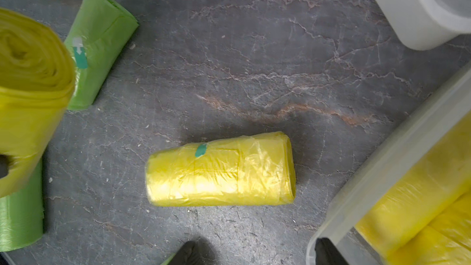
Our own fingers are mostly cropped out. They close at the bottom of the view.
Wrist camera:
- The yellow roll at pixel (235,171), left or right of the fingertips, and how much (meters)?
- 0.019 meters to the left
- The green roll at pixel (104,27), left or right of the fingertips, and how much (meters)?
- 0.165 meters to the left
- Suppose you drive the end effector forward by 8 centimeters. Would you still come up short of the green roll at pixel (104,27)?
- yes
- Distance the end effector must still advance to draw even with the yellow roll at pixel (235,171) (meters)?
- 0.090 meters
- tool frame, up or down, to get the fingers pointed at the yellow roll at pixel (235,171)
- down
